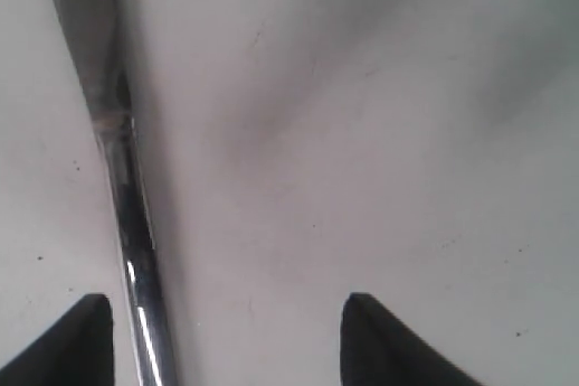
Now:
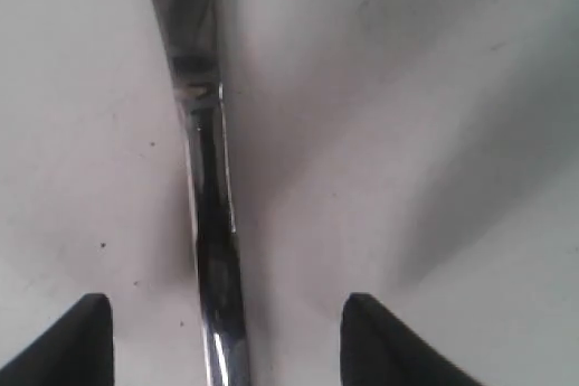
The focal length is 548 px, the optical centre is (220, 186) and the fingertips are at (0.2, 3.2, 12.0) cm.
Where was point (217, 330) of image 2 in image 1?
[144, 327]
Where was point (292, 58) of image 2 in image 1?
[195, 91]
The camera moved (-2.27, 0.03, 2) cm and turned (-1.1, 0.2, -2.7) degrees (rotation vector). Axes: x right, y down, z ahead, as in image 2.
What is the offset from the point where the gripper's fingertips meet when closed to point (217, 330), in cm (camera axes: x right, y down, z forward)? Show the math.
Same point in image 1: (144, 327)
Lens distortion: small
With the camera's turn undone = (144, 327) rotated by (1.1, -0.2, 2.7) degrees = (136, 312)
Parallax in x = 136 - 217 = -81 px
Pixels from centre = 136 - 220 = -84 px
Depth = (focal length · move right - pixels from centre · move ahead) / parallax = (548 · (-2.27) - (-84) · 2) / (-81) = (-1243.96 - (-168)) / (-81) = -1075.96 / (-81) = 13.3 cm
Right of the camera = (x - centre x) · depth / focal length = (217 - 220) · 13.3 / 548 = -0.1 cm
Down from the camera = (y - centre y) · depth / focal length = (330 - 186) · 13.3 / 548 = 3.5 cm
Offset = (right, down, depth) - fingertips = (-0.1, 3.5, 13.3) - (0.2, 3.2, 12.0) = (-0.3, 0.3, 1.3) cm
Between the fingers? maybe
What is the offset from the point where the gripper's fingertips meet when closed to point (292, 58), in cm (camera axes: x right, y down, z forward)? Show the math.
Same point in image 1: (195, 91)
Lens distortion: small
With the camera's turn undone = (195, 91) rotated by (1.1, -0.2, 2.7) degrees = (198, 79)
Parallax in x = 198 - 292 = -94 px
Pixels from centre = 198 - 220 = -22 px
Depth = (focal length · move right - pixels from centre · move ahead) / parallax = (548 · (-2.27) - (-22) · 2) / (-94) = (-1243.96 - (-44)) / (-94) = -1199.96 / (-94) = 12.8 cm
Right of the camera = (x - centre x) · depth / focal length = (292 - 220) · 12.8 / 548 = 1.7 cm
Down from the camera = (y - centre y) · depth / focal length = (58 - 186) · 12.8 / 548 = -3.0 cm
Offset = (right, down, depth) - fingertips = (1.7, -3.0, 12.8) - (0.2, 3.2, 12.0) = (1.5, -6.2, 0.8) cm
Between the fingers? no
